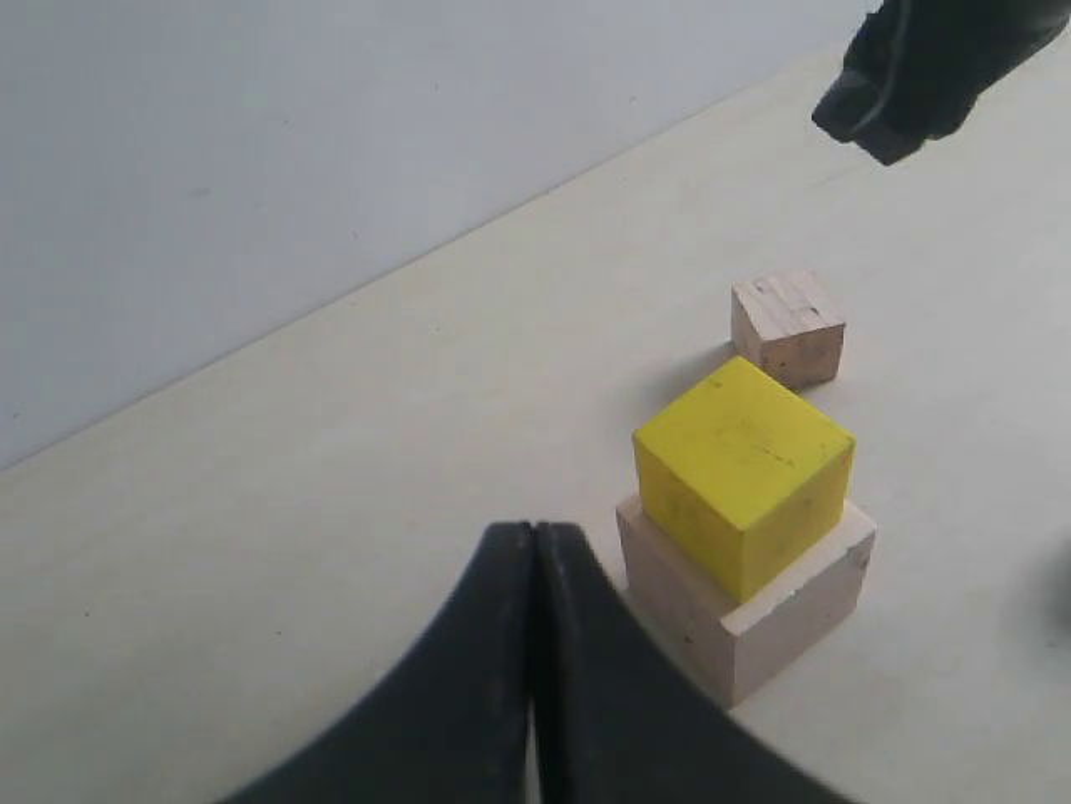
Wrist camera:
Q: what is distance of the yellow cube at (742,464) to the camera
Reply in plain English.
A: That's 30.9 centimetres.
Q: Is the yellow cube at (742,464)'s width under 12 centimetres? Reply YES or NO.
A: YES
